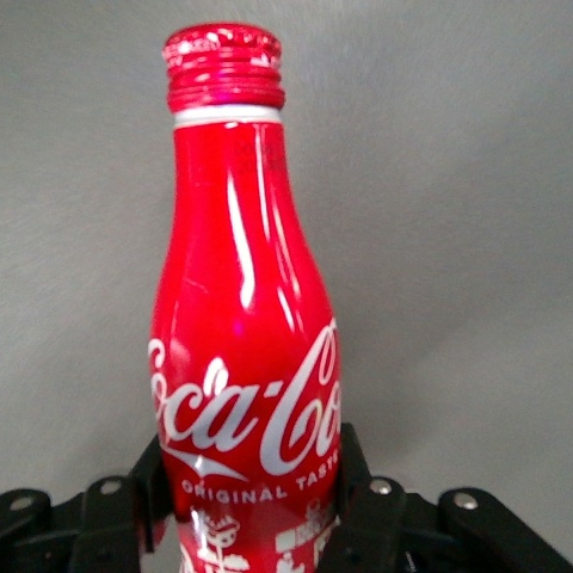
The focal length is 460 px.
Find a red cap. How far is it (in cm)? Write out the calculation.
Position in the image: (222, 62)
Edges: (166, 69), (281, 65)
Apparent span = √((281 - 166)² + (69 - 65)²) = 115 px
Actual span ≈ 2.7 cm
Depth = focal length × actual span / apparent span = 460 × 2.7 / 115 = 10.8 cm
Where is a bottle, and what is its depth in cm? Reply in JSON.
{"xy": [245, 358], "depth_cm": 10.4}
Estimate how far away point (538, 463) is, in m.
0.241
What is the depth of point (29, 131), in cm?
18.6
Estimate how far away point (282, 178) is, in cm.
11.1
